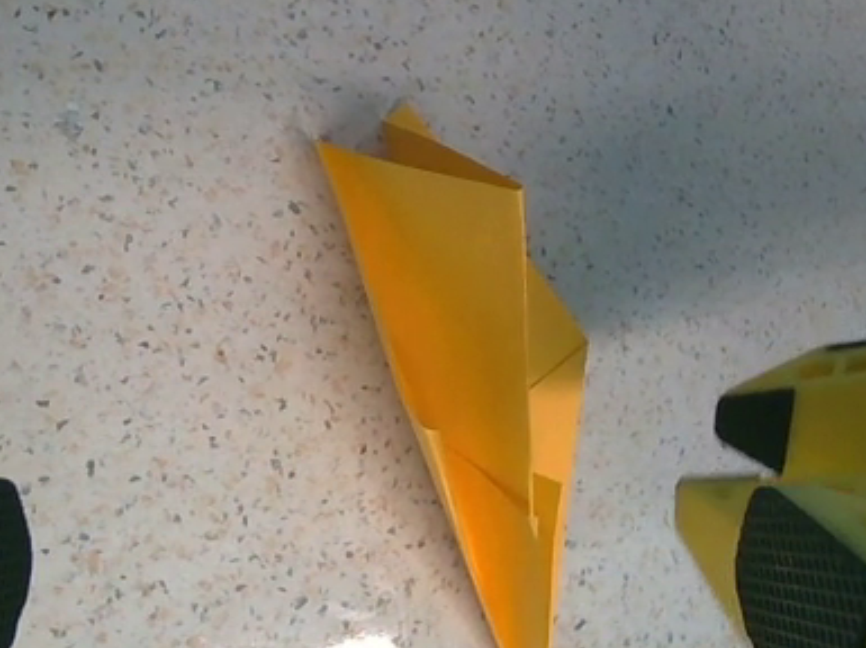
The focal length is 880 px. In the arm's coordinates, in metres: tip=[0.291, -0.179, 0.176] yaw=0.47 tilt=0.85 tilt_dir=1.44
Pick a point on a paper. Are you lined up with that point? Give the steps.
Paper: at (486, 352)
Spot straight below the gripper: (40, 436)
Gap right in the image ≈ 0.114 m
Gap up in the image ≈ 0.024 m
Image right, in the arm's axes = (cos(yaw), sin(yaw)) = (cos(0.47), sin(0.47)) = (0.892, 0.453)
Image up, in the arm's axes = (-sin(yaw), cos(yaw)) = (-0.453, 0.892)
Move = gap right × image right + gap up × image up = 0.114 × (0.892, 0.453) + 0.024 × (-0.453, 0.892) = (0.091, 0.073) m
Target = tip + move = (0.291, -0.179) + (0.091, 0.073) = (0.382, -0.106) m
Length of the move = √(0.091² + 0.073²) = 0.117 m
Lined up (within 0.02 m)? 0.117 ≥ 0.02, so no
